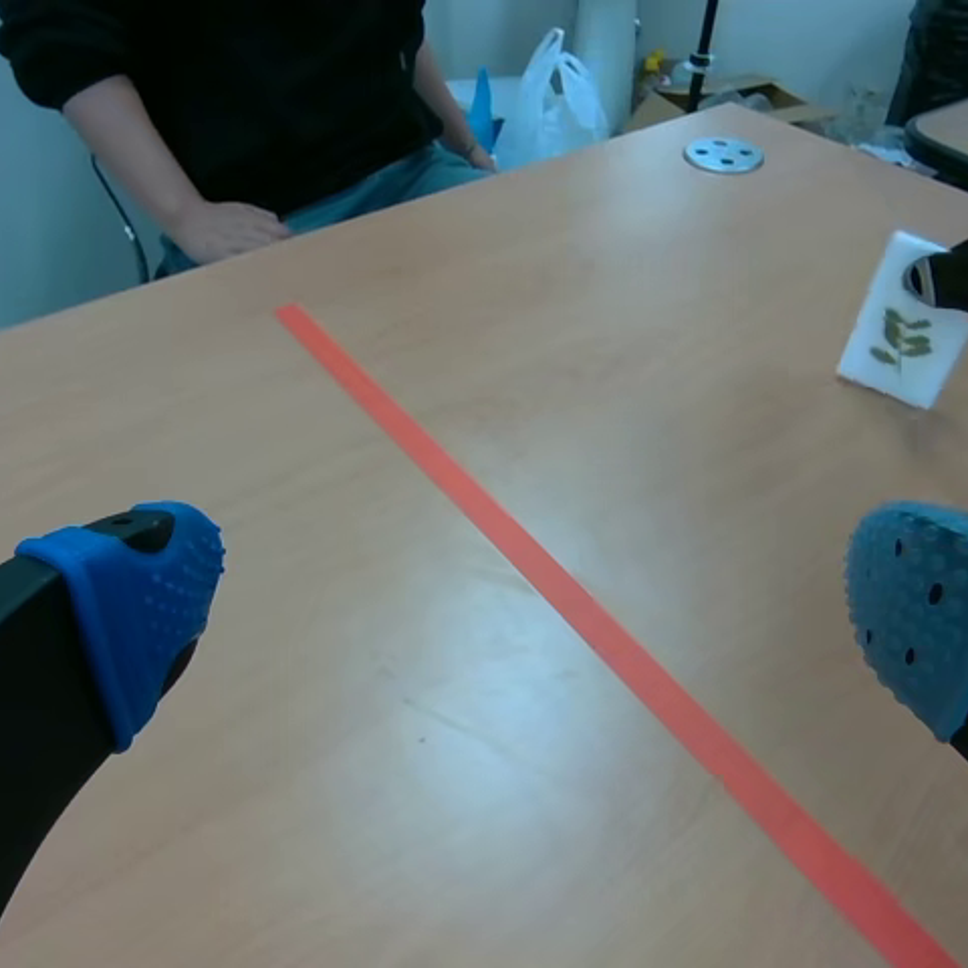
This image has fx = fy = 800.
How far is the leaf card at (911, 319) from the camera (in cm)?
46.1
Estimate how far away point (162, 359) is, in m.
0.56
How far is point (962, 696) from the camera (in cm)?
9.3
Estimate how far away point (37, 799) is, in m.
0.08
